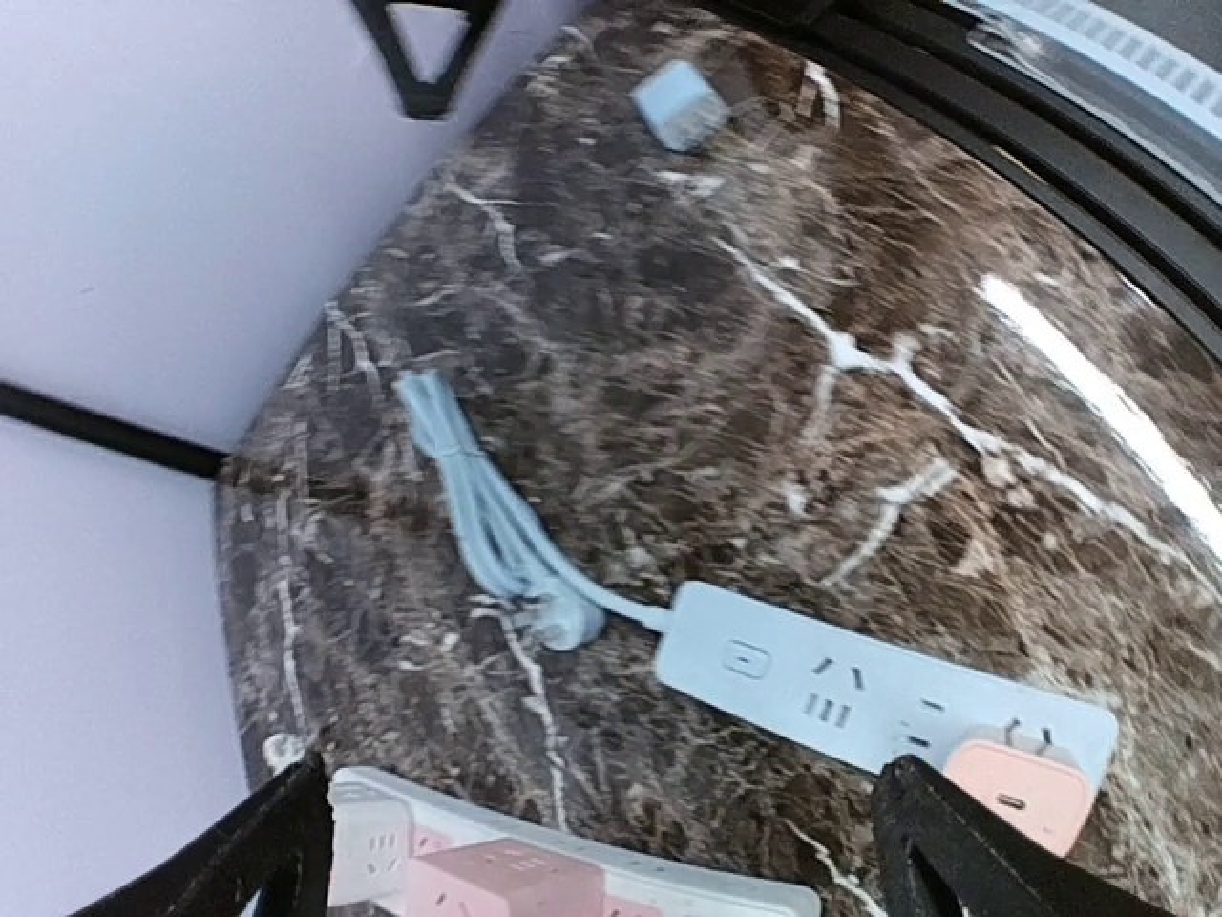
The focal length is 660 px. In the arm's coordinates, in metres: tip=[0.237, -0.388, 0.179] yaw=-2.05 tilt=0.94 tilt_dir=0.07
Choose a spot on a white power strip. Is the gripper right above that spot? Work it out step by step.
White power strip: at (867, 702)
Spot straight below the gripper: (851, 727)
Error right in the picture ≈ 0.007 m
Error up in the picture ≈ 0.009 m
Picture right, in the arm's axes = (cos(yaw), sin(yaw)) = (cos(-2.05), sin(-2.05)) = (-0.461, -0.887)
Picture up, in the arm's axes = (-sin(yaw), cos(yaw)) = (0.887, -0.461)
Move = error right × picture right + error up × picture up = 0.007 × (-0.461, -0.887) + 0.009 × (0.887, -0.461) = (0.005, -0.010) m
New position = tip + move = (0.237, -0.388) + (0.005, -0.010) = (0.242, -0.398) m
Length of the move = √(0.005² + (-0.010)²) = 0.011 m
Lined up (within 0.02 m)? 0.011 < 0.02, so yes
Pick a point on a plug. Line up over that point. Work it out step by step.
Plug: at (1028, 782)
Spot straight below the gripper: (851, 727)
Error right in the picture ≈ 0.061 m
Error up in the picture ≈ -0.016 m
Picture right, in the arm's axes = (cos(yaw), sin(yaw)) = (cos(-2.05), sin(-2.05)) = (-0.461, -0.887)
Picture up, in the arm's axes = (-sin(yaw), cos(yaw)) = (0.887, -0.461)
Move = error right × picture right + error up × picture up = 0.061 × (-0.461, -0.887) + (-0.016) × (0.887, -0.461) = (-0.042, -0.047) m
New position = tip + move = (0.237, -0.388) + (-0.042, -0.047) = (0.195, -0.435) m
Length of the move = √((-0.042)² + (-0.047)²) = 0.063 m
Lined up before moving (within 0.02 m)? 0.063 ≥ 0.02, so no
